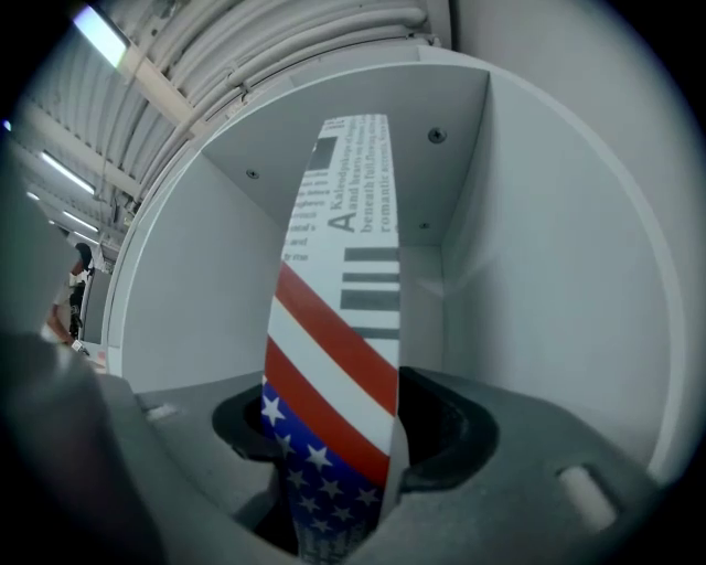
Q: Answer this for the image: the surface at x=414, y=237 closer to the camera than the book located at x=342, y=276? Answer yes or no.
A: no
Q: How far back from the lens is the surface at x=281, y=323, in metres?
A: 0.057 metres
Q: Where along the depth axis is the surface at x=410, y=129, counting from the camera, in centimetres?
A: 10.2 centimetres
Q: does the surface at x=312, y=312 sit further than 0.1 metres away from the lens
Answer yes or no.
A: no
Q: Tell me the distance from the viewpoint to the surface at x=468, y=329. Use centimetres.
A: 14.3 centimetres
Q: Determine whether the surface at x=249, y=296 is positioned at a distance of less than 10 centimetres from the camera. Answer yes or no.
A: no
